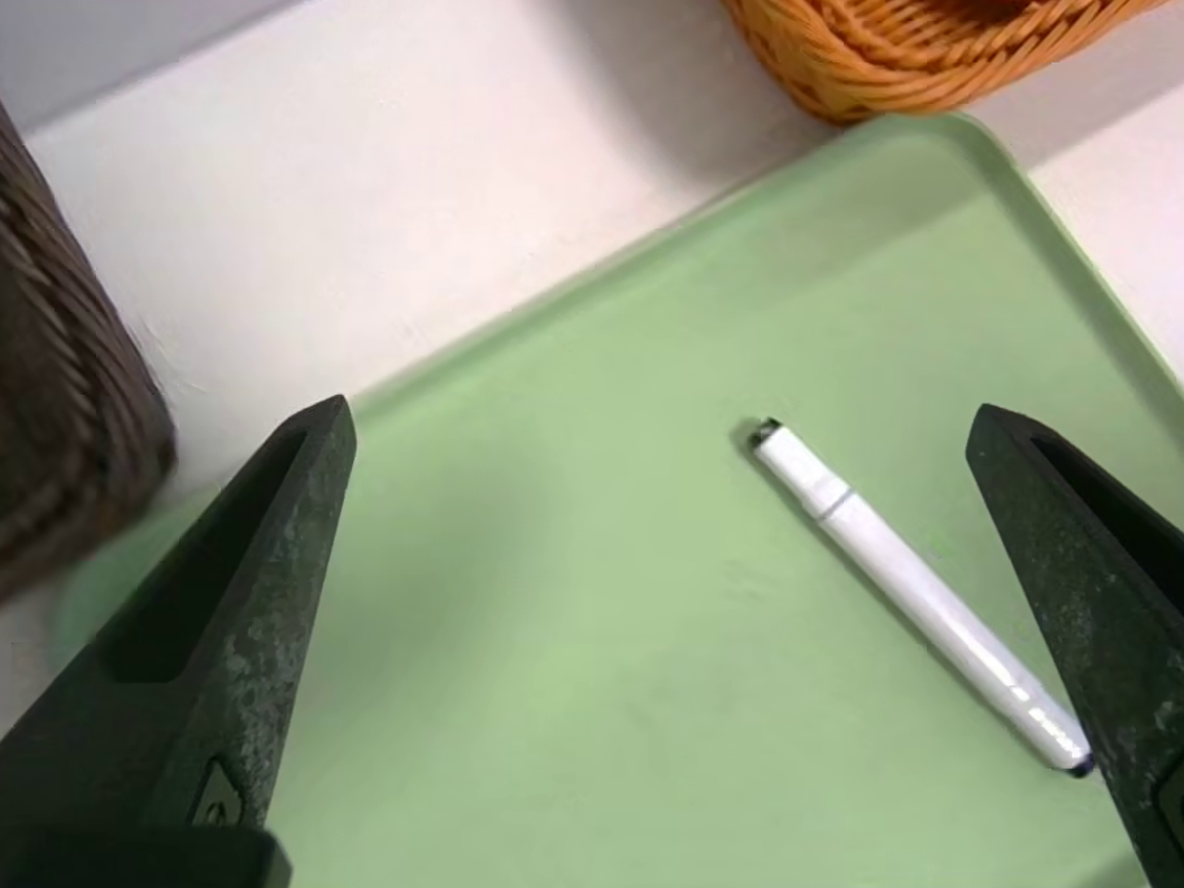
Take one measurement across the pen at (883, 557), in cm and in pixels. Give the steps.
Actual size ≈ 15.4 cm
Edge pixels: (756, 425), (1089, 770)
Size in pixels = √((1089 - 756)² + (770 - 425)²) = 479 px
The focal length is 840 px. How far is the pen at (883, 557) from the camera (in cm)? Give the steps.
Depth = focal length · actual size / size in pixels = 840 · 15.4 / 479 = 27.0 cm
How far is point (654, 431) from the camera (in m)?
0.297
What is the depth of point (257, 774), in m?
0.087
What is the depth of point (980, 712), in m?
0.279
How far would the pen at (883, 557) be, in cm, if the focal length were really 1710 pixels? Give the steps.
Depth = focal length · actual size / size in pixels = 1710 · 15.4 / 479 = 55.0 cm
